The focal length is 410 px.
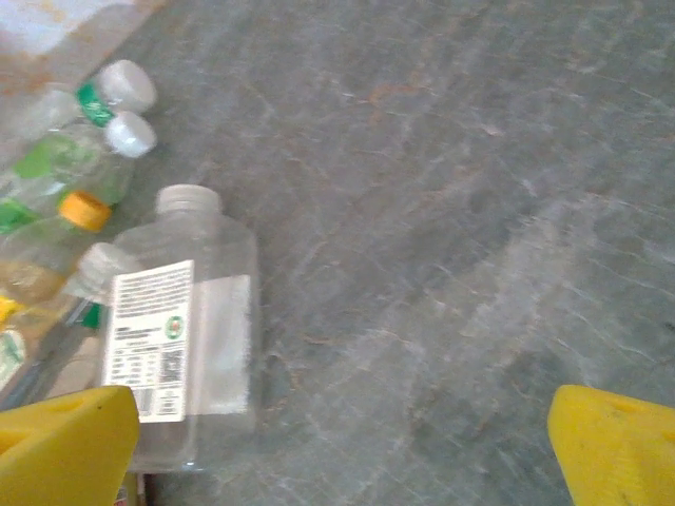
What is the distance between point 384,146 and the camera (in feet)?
0.854

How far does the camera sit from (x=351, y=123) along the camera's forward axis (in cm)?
27.5

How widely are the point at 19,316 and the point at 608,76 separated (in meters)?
0.395

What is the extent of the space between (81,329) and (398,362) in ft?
0.709

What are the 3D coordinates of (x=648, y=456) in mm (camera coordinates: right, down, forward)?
(49, 33, 66)

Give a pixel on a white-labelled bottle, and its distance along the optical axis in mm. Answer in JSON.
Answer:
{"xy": [186, 349], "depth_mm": 211}

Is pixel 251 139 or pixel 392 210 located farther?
pixel 251 139

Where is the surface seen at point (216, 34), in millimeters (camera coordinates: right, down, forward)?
(-110, -189, 359)

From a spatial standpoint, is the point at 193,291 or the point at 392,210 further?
the point at 392,210

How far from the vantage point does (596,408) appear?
0.078m

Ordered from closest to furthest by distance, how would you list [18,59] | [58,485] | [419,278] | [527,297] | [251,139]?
[58,485] → [527,297] → [419,278] → [251,139] → [18,59]

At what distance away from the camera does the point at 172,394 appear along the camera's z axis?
0.207m

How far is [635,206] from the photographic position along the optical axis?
0.195 m

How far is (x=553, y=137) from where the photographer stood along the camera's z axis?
0.219 metres

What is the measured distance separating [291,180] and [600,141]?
7.17 inches

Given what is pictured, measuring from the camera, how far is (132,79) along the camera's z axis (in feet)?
1.084

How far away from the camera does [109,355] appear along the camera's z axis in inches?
9.14

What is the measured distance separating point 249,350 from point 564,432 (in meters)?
0.187
